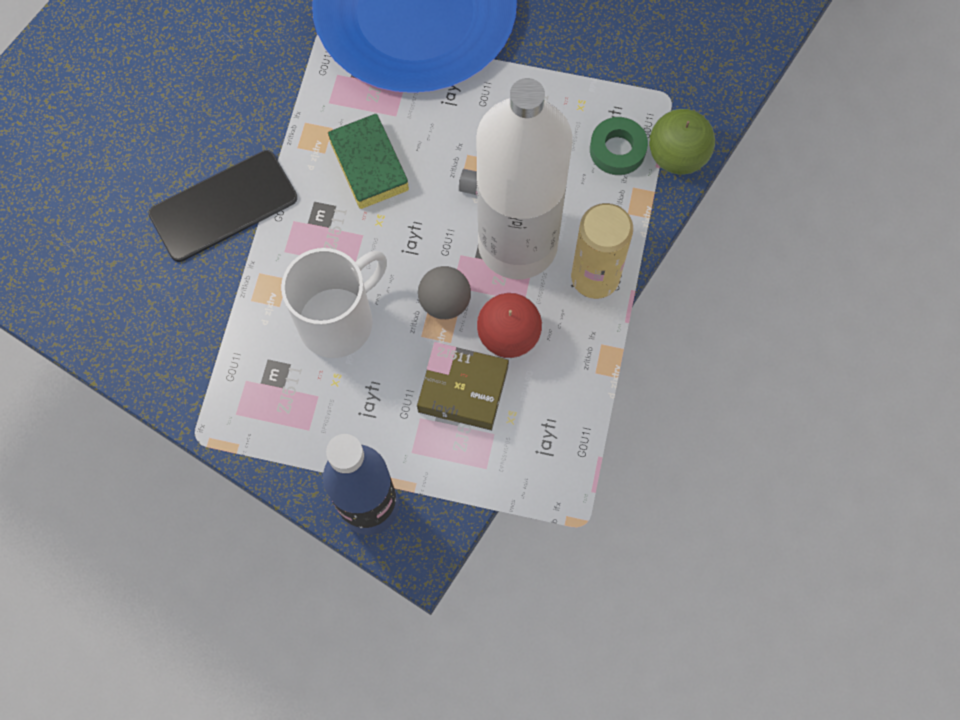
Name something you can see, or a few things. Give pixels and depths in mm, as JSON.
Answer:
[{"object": "mug", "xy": [328, 296], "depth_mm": 1291}, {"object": "phone", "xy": [222, 205], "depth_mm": 1322}]

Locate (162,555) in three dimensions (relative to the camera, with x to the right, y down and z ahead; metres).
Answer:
(-0.519, 0.319, 1.954)

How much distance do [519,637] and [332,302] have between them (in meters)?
0.831

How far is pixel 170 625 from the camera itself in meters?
1.919

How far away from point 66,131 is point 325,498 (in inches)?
20.72

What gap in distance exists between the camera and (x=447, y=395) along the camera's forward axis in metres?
1.230

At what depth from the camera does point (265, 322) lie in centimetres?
128.7

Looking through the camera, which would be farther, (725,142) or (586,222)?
(725,142)

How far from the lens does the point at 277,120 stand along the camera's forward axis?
1364mm

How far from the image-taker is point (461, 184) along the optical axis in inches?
51.70

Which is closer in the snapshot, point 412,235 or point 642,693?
point 412,235

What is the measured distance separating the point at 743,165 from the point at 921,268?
14.23 inches

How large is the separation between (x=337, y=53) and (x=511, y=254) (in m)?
0.339

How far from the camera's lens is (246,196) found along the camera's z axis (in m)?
1.325

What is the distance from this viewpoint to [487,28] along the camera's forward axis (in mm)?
1388

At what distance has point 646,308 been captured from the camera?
208.6 cm

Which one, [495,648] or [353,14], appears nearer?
[353,14]

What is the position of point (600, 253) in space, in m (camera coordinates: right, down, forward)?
(0.118, -0.105, 1.174)
